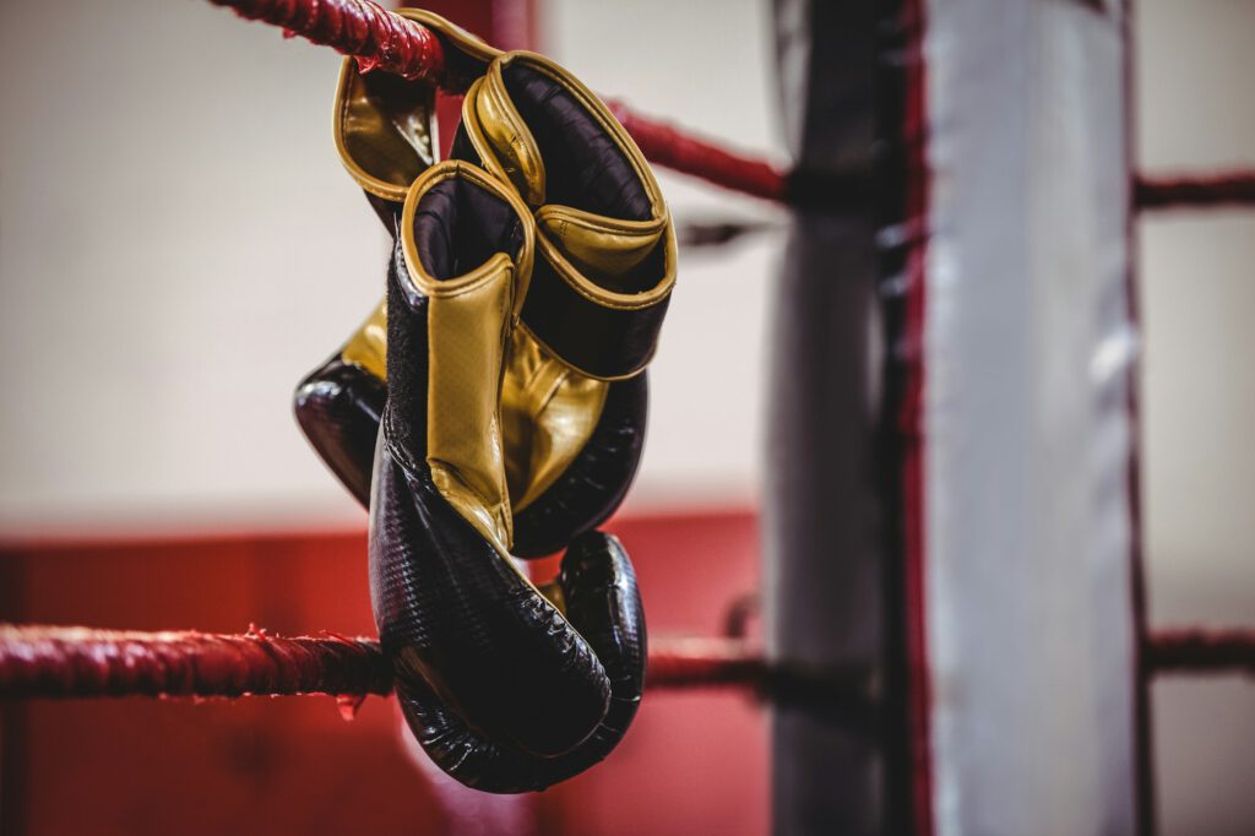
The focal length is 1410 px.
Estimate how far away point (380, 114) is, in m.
0.74
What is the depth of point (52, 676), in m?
0.62
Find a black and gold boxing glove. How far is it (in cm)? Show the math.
Pixel: (461, 519)
Edge pixels: (425, 177), (526, 790)
Apparent size = sqrt((526 - 425)**2 + (790 - 177)**2) = 621 px
Real size ~ 27.9 cm
Distance = focal length * real size / apparent size = 1410 * 27.9 / 621 = 63.3 cm
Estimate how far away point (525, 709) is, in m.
0.63
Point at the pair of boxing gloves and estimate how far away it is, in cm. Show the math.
Pixel: (498, 406)
Edge pixels: (490, 48), (510, 788)
Apparent size = sqrt((510 - 490)**2 + (788 - 48)**2) = 740 px
Real size ~ 36.3 cm
Distance = focal length * real size / apparent size = 1410 * 36.3 / 740 = 69.2 cm
